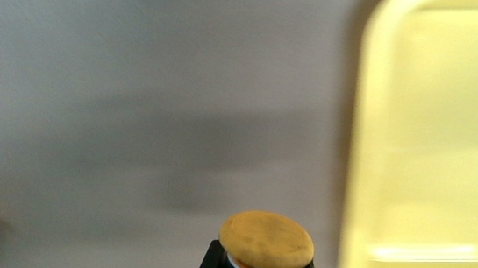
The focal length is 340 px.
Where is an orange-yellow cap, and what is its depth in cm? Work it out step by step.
Pixel: (265, 240)
Edges: (220, 227), (312, 260)
Span in the image = √((312 − 220)² + (260 − 227)²) = 98 px
Physical span ≈ 3.8 cm
Distance = focal length × physical span / span in the image = 340 × 3.8 / 98 = 13.2 cm
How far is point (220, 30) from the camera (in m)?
0.204
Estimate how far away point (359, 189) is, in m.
0.236
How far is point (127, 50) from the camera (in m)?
0.212
